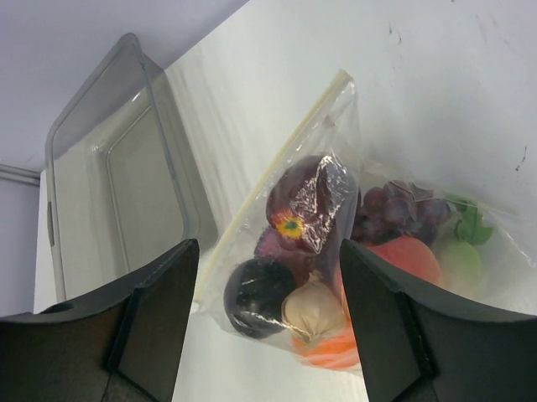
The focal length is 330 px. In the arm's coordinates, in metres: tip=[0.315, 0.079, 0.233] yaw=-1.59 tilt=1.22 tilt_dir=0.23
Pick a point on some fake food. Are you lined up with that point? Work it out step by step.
Fake food: pixel (312, 260)
Where the gripper would land if lowered straight down: (396, 273)
Gap right in the picture ≈ -0.032 m
Gap up in the picture ≈ 0.005 m
Picture right, in the arm's axes = (cos(yaw), sin(yaw)) = (cos(-1.59), sin(-1.59)) = (-0.019, -1.000)
Picture up, in the arm's axes = (-sin(yaw), cos(yaw)) = (1.000, -0.019)
Move = gap right × picture right + gap up × picture up = -0.032 × (-0.019, -1.000) + 0.005 × (1.000, -0.019) = (0.006, 0.032) m
Goal = tip + move = (0.315, 0.079) + (0.006, 0.032) = (0.321, 0.111) m
Distance to move = √(0.006² + 0.032²) = 0.033 m
Lined up (within 0.02 m)? 0.033 ≥ 0.02, so no
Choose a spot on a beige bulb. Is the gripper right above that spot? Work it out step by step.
Beige bulb: pixel (312, 308)
Where the gripper would land if lowered straight down: (396, 273)
Gap right in the picture ≈ -0.028 m
Gap up in the picture ≈ -0.030 m
Picture right, in the arm's axes = (cos(yaw), sin(yaw)) = (cos(-1.59), sin(-1.59)) = (-0.019, -1.000)
Picture up, in the arm's axes = (-sin(yaw), cos(yaw)) = (1.000, -0.019)
Move = gap right × picture right + gap up × picture up = -0.028 × (-0.019, -1.000) + (-0.030) × (1.000, -0.019) = (-0.029, 0.029) m
Goal = tip + move = (0.315, 0.079) + (-0.029, 0.029) = (0.286, 0.108) m
Distance to move = √((-0.029)² + 0.029²) = 0.041 m
Lined up (within 0.02 m)? 0.041 ≥ 0.02, so no
